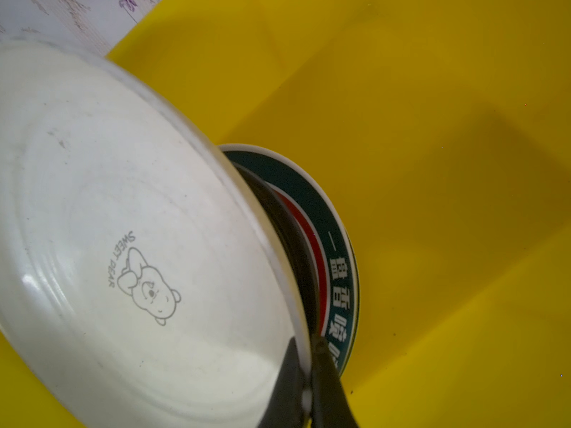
Where along the depth axis is the white plate at (69, 177), counting from the camera (cm)? Round it.
Answer: About 13 cm
Where along the depth axis is the stacked green-rimmed plates at (340, 259), counting from the camera (cm)? Round it.
Answer: About 14 cm
Where along the depth axis is the spot at pixel (249, 375), counting from the camera (cm)? Round it.
Answer: About 12 cm
Where along the depth axis is the spot at pixel (476, 322), counting from the camera (cm)? Round it.
Answer: About 14 cm
Where along the depth axis is the spot at pixel (85, 229), counting from the camera (cm)? Round it.
Answer: About 14 cm
Where along the depth axis is the spot at pixel (110, 161), counting from the camera (cm)? Round it.
Answer: About 11 cm
The spot at pixel (85, 220) is further than the spot at pixel (210, 224) by how much (cm)? Round it.
Answer: About 4 cm
